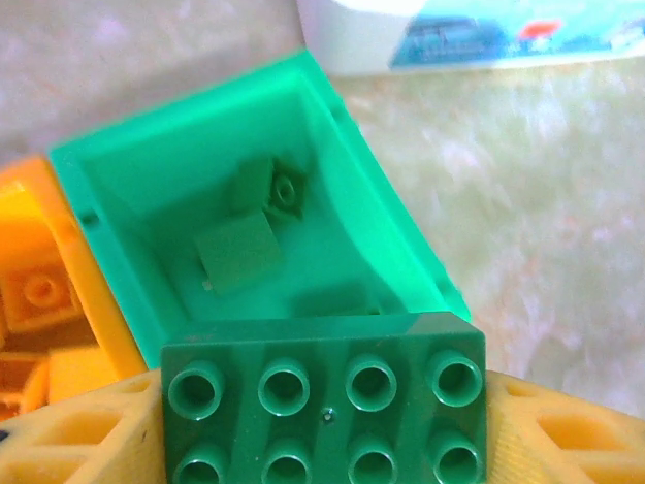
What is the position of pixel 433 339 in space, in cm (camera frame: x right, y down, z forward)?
(2.1, 1.8, 7.5)

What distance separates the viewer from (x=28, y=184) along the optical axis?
0.16 meters

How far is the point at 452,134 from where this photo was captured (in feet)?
0.91

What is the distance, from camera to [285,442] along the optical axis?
0.242 feet

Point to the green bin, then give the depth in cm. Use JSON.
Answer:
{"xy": [105, 163], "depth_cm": 17.1}

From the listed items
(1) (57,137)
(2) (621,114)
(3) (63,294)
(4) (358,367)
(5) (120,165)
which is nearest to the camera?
(4) (358,367)

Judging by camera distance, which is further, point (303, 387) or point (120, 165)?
point (120, 165)

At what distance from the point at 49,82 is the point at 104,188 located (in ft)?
0.41

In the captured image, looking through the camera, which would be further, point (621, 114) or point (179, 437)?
point (621, 114)

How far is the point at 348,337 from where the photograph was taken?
7.5 cm

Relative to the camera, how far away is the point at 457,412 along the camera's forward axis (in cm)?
7.5

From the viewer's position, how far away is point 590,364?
25.4cm

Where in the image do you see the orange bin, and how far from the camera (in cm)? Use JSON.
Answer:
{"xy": [23, 194], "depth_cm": 16.0}

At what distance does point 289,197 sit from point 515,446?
0.18 meters

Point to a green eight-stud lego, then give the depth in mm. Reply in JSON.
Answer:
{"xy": [322, 400], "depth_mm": 74}

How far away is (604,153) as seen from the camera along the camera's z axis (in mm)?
289

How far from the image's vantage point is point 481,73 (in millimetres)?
290

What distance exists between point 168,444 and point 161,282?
5.18 inches

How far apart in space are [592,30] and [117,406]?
0.32 meters

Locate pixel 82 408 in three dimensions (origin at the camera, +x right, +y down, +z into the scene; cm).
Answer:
(-4.3, 3.0, 7.2)
